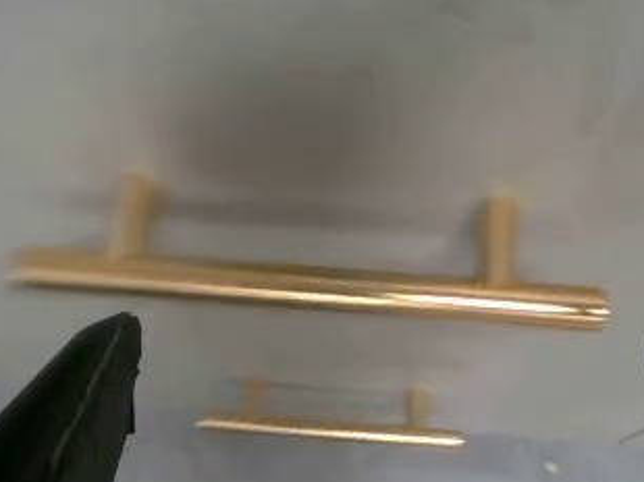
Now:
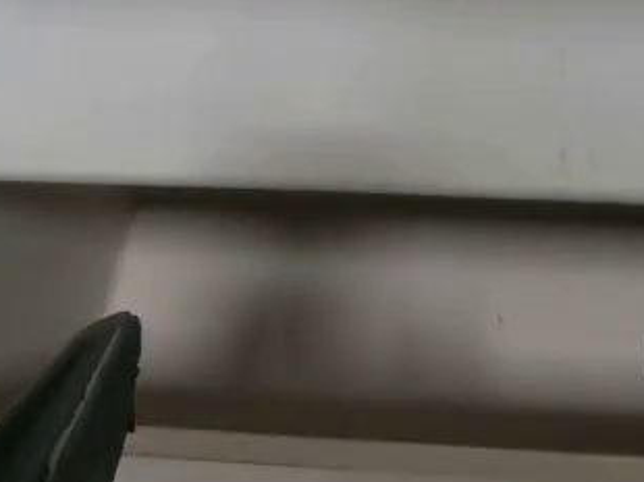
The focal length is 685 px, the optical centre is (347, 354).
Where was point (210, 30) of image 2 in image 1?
out of view
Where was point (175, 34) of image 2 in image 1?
out of view
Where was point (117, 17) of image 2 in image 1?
out of view
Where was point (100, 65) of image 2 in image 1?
out of view
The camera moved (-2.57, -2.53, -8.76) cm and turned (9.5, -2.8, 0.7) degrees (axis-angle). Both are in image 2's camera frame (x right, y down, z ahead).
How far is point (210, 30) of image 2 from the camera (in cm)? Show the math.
In image 1: out of view, so can't triangulate
Depth: about 15.1 cm
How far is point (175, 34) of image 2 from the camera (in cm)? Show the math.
In image 1: out of view, so can't triangulate
Depth: about 15.2 cm
